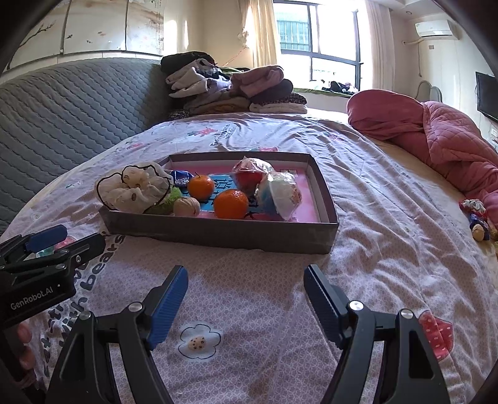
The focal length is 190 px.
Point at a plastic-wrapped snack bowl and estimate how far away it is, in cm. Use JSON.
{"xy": [279, 197], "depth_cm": 18.8}
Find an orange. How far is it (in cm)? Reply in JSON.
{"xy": [230, 204], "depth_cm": 21.2}
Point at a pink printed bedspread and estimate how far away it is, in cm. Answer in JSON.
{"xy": [405, 249], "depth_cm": 16.4}
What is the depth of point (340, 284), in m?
0.147
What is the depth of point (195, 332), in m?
0.122
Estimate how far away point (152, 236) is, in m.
0.207
